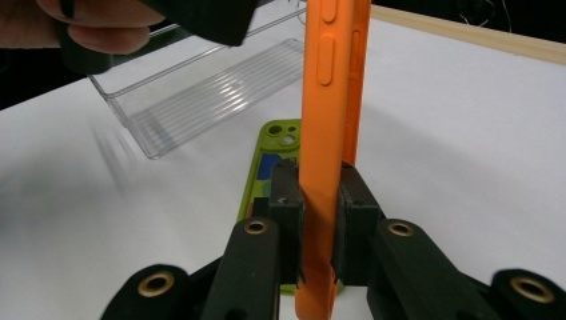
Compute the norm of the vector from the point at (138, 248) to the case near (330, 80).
0.203 m
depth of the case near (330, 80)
0.066 m
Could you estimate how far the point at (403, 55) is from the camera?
0.341 m
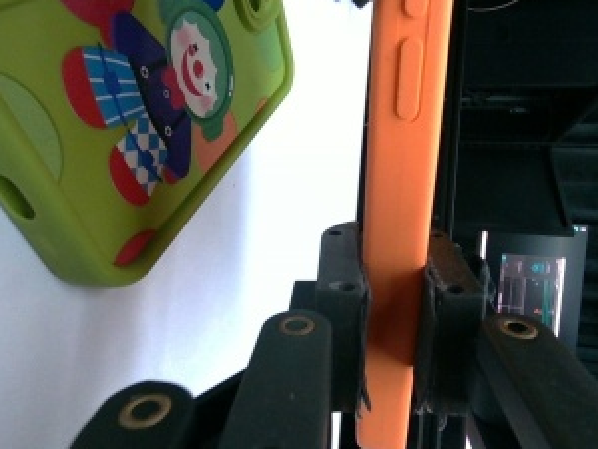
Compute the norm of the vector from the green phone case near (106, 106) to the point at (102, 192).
0.021 m
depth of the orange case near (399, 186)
0.079 m
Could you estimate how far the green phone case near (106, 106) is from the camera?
0.111 m
